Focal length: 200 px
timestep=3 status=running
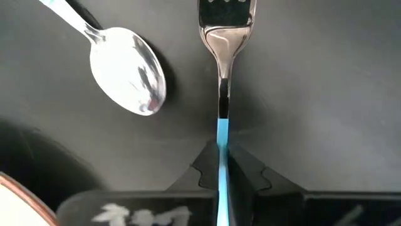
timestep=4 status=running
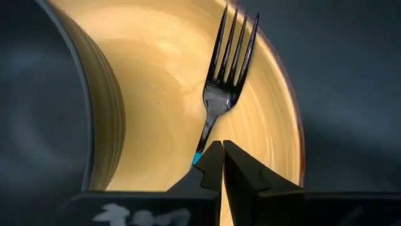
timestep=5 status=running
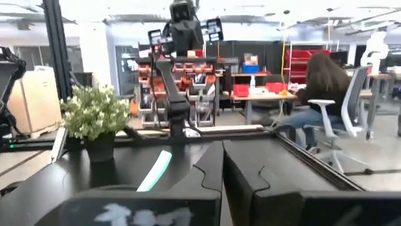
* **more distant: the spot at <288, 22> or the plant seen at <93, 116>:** spot at <288, 22>
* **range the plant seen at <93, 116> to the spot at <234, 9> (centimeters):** 421
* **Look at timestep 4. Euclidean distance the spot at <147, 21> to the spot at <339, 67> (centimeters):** 13
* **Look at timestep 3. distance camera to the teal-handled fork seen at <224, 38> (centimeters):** 9
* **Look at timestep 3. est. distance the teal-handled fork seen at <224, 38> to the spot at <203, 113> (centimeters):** 5
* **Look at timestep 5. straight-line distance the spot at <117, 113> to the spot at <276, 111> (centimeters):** 297
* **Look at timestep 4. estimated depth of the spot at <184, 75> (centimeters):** 14
